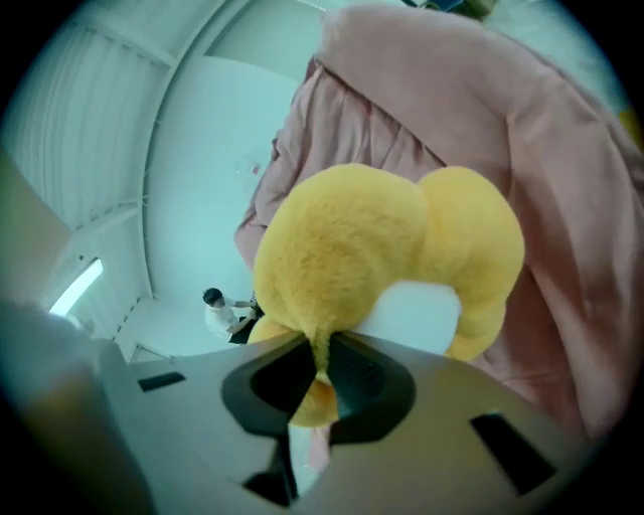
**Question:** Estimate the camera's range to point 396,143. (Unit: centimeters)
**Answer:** Approx. 20.5cm

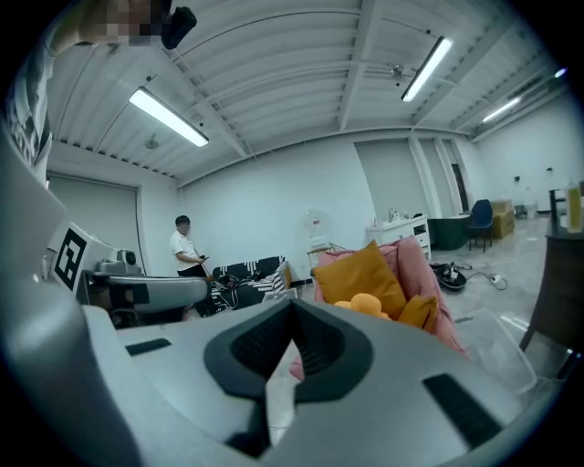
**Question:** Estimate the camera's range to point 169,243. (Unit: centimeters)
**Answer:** Approx. 228.1cm

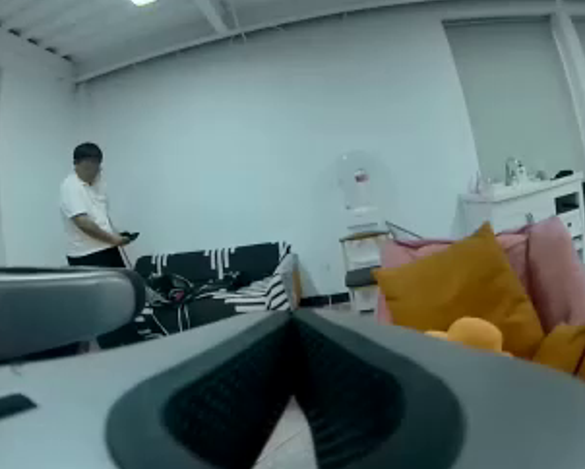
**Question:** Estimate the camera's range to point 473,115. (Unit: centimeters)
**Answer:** Approx. 240.2cm

